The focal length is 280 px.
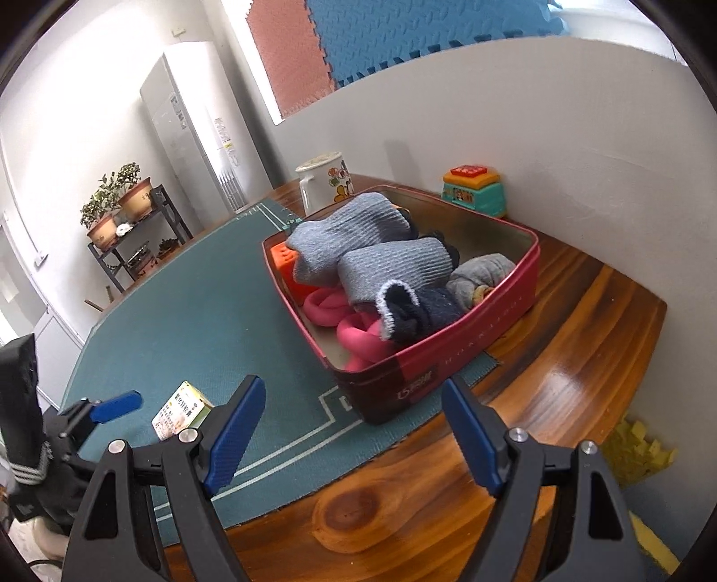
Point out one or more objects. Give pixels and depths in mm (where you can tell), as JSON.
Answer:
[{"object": "small colourful toy vehicle", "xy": [473, 190], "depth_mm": 280}, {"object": "orange plastic building block", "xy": [287, 269]}, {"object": "pink knotted rope toy", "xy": [350, 323]}, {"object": "white ceramic mug", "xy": [325, 184], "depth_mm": 406}, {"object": "red rectangular metal tin", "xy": [448, 363], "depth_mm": 158}, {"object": "dark navy sock", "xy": [426, 309], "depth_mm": 149}]

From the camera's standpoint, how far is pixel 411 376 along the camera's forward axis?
5.68 inches

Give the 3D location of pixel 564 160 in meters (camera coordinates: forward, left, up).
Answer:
(0.180, -0.207, 0.142)

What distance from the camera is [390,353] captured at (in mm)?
178

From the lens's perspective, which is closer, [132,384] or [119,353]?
[132,384]

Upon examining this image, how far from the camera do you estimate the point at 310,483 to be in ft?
0.490

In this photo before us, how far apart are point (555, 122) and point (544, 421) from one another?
0.850 feet

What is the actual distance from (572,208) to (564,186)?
0.024m

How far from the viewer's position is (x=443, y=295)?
17.1 centimetres

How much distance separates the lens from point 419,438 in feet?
0.508

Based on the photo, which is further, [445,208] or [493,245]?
[445,208]

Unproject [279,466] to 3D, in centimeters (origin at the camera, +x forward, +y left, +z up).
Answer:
(16.4, 5.1, -11.2)

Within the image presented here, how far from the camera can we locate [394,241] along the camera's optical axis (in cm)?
20.5

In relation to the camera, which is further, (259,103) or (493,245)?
(259,103)

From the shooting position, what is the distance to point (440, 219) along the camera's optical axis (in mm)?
269

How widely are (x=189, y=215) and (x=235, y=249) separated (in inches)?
58.71

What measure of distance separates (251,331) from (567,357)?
300 mm

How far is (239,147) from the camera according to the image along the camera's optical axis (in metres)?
1.218
